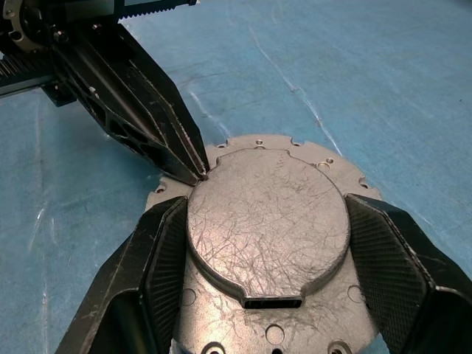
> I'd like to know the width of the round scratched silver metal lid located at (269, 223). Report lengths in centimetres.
Roughly 5.1 cm
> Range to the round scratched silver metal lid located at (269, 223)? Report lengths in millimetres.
Roughly 91 mm
